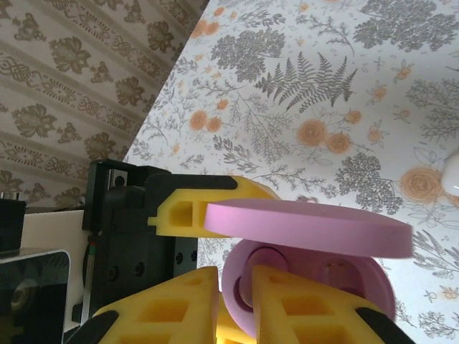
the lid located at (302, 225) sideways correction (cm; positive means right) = +1.5
